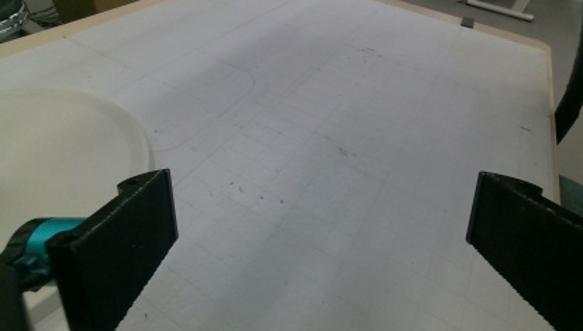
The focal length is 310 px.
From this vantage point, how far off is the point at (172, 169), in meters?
about 0.227 meters

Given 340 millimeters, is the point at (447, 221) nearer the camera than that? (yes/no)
yes

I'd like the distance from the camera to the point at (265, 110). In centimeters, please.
about 29.0 centimeters

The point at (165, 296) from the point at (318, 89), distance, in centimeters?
about 24.1 centimeters

